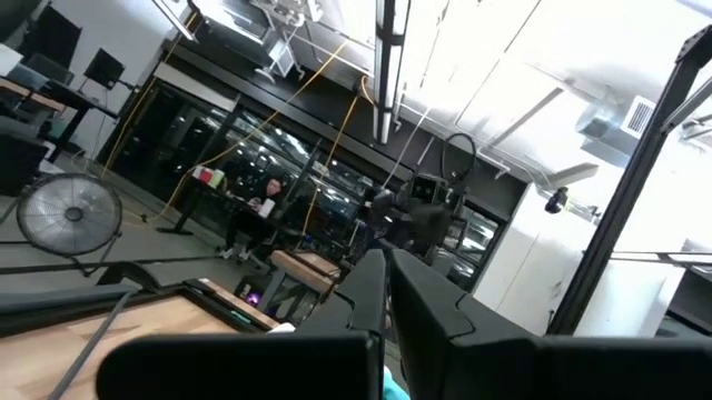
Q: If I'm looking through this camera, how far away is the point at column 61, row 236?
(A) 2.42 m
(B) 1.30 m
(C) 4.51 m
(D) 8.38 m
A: (A)
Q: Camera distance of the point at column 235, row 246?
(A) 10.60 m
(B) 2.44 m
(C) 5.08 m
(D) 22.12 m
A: (C)
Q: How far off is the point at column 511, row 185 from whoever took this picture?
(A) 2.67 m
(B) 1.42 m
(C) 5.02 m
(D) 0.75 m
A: (C)
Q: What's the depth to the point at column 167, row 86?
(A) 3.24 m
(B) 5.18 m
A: (B)
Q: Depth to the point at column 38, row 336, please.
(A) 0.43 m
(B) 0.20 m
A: (A)
